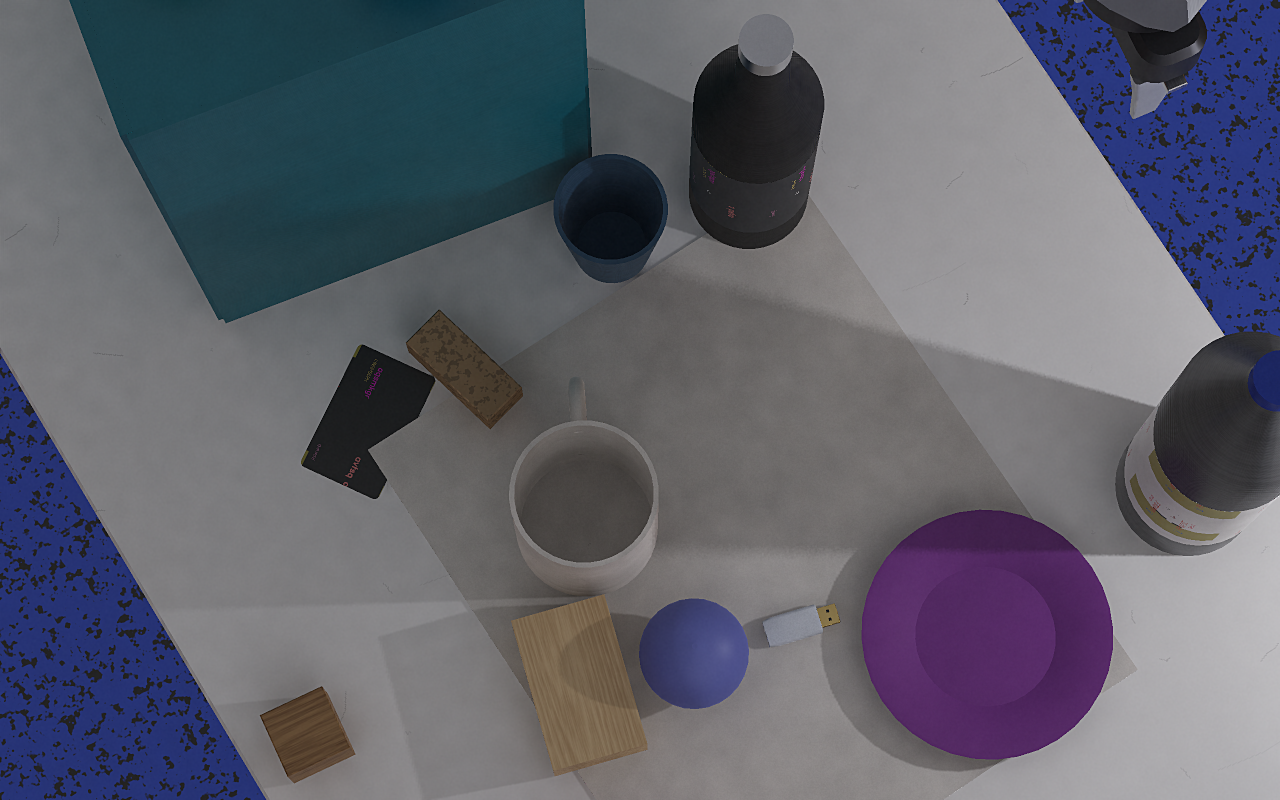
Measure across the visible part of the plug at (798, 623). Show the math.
Actual size ~ 4.6 cm
Opposite edges: (765, 634), (837, 612)
Size in pixels = sqrt((837 - 765)**2 + (634 - 612)**2) = 75 px
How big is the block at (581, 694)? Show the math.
Actual size ~ 9.7 cm
Opposite edges: (557, 607), (601, 762)
Size in pixels = sqrt((601 - 557)**2 + (762 - 607)**2) = 161 px
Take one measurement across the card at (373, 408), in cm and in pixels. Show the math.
Actual size ~ 8.5 cm
Opposite edges: (338, 482), (397, 361)
Size in pixels = sqrt((397 - 338)**2 + (482 - 361)**2) = 135 px
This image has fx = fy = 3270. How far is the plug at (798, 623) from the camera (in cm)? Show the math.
Depth = focal length * actual size / size in pixels = 3270 * 4.6 / 75 = 200.6 cm
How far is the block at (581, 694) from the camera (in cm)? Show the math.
Depth = focal length * actual size / size in pixels = 3270 * 9.7 / 161 = 197.0 cm
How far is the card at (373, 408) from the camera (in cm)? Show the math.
Depth = focal length * actual size / size in pixels = 3270 * 8.5 / 135 = 205.9 cm
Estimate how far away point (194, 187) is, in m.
1.782
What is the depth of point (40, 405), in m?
2.050
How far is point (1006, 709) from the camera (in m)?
2.002
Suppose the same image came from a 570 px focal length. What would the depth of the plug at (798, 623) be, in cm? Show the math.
Depth = focal length * actual size / size in pixels = 570 * 4.6 / 75 = 35.0 cm
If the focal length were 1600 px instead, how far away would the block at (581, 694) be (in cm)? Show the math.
Depth = focal length * actual size / size in pixels = 1600 * 9.7 / 161 = 96.4 cm
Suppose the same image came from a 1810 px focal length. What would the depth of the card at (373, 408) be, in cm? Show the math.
Depth = focal length * actual size / size in pixels = 1810 * 8.5 / 135 = 114.0 cm
